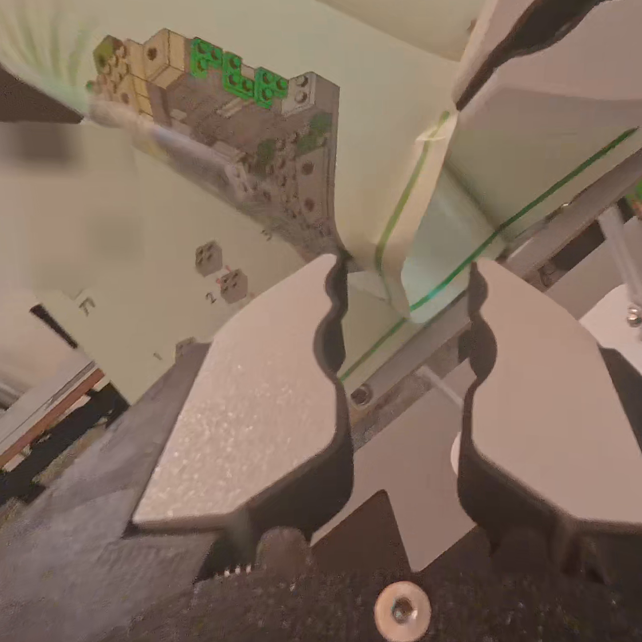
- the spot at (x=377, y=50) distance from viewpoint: 0.130 m
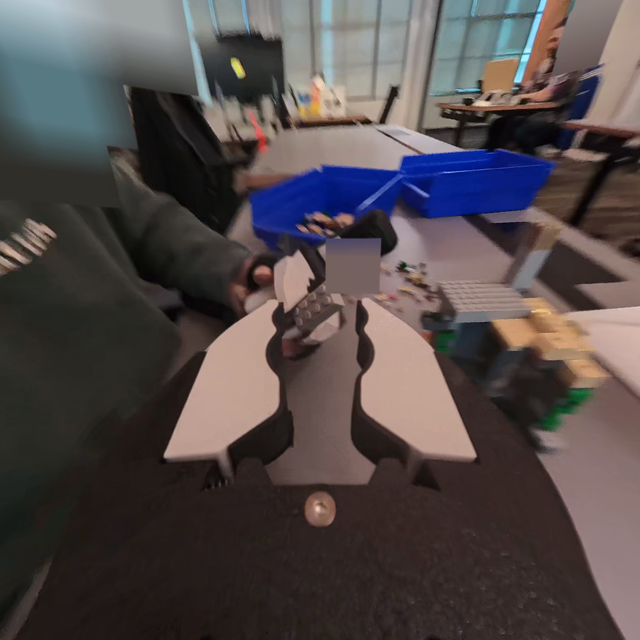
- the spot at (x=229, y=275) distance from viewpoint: 0.311 m
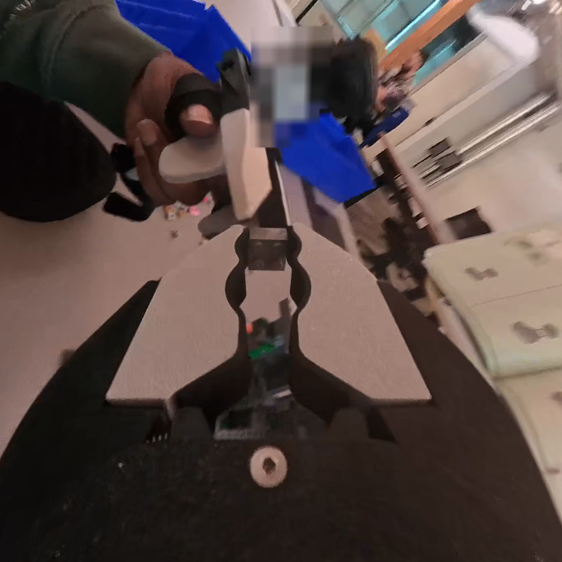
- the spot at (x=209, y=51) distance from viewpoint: 0.527 m
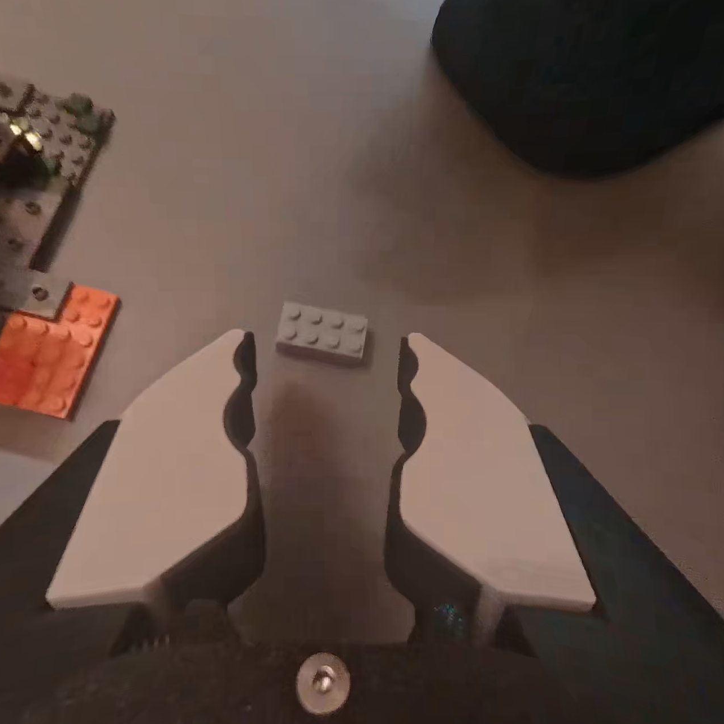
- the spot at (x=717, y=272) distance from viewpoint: 0.219 m
